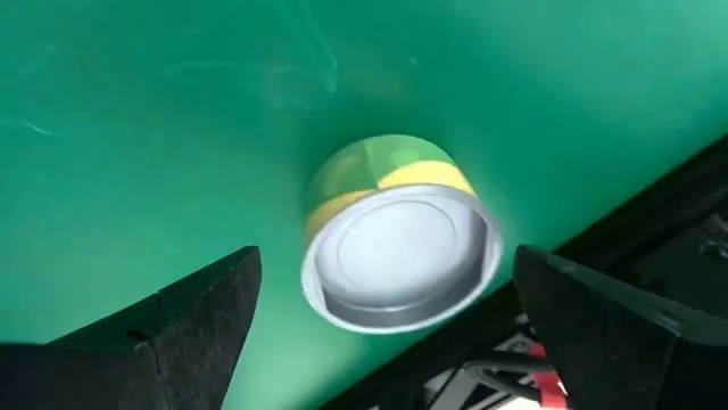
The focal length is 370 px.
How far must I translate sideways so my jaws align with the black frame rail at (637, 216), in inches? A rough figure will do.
4 to the right
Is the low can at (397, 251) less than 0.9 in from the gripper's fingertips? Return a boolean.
True
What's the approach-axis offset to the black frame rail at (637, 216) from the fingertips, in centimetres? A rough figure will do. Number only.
5
